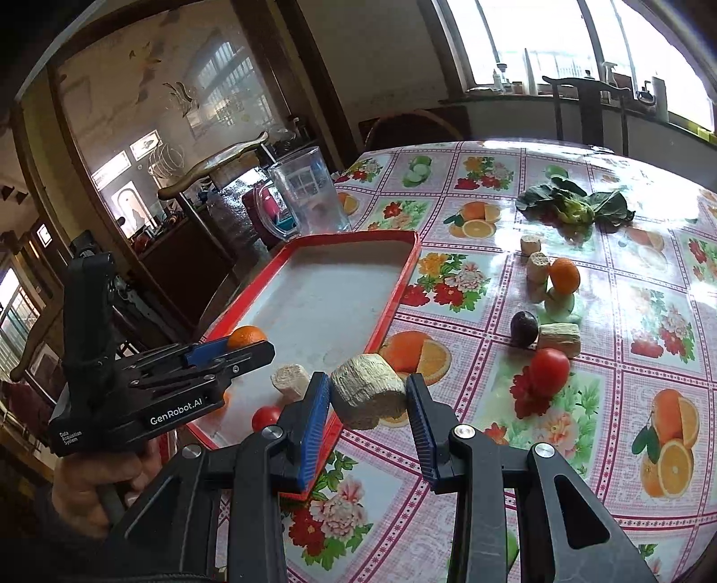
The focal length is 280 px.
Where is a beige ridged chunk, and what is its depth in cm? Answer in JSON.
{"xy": [366, 391], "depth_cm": 11.0}
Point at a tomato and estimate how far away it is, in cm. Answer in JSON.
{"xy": [550, 368], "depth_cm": 15.4}
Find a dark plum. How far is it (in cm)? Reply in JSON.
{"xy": [524, 326], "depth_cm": 19.1}
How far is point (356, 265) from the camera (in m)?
0.35
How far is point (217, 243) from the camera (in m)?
0.71
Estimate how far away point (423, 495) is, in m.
0.15
